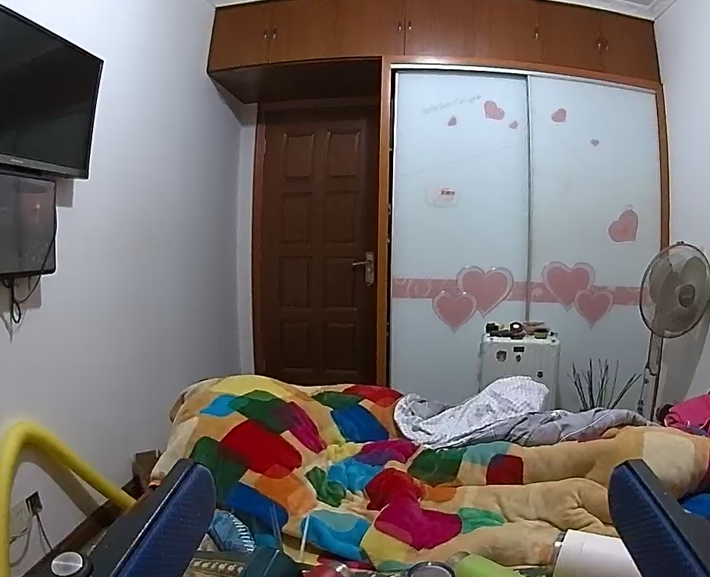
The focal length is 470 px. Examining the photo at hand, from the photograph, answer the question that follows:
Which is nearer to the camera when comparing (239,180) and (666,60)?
(666,60)

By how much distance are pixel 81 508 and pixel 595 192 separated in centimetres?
277.9

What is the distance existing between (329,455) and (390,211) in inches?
61.19

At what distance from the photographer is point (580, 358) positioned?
89.83 inches

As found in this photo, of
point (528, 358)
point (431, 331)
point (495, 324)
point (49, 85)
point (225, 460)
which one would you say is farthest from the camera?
point (431, 331)

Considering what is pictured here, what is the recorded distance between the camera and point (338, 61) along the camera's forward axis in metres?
2.42

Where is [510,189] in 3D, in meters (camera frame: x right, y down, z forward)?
(0.795, -0.526, 2.334)

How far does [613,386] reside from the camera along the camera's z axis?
87.90 inches

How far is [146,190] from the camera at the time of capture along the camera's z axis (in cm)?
199.9

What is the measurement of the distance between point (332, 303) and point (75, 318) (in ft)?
6.03

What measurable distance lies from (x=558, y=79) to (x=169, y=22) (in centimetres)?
205.3

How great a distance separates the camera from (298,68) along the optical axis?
99.40 inches

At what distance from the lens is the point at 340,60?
7.874ft

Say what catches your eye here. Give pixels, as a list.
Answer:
- patchwork quilt (411, 473)
- dark television (13, 88)
- smaller black screen (1, 225)

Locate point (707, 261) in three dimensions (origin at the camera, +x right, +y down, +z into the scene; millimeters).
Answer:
(1560, -155, 1688)

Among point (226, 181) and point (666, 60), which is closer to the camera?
point (666, 60)

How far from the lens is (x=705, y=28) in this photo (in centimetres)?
156.7

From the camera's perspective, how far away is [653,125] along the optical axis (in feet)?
7.11
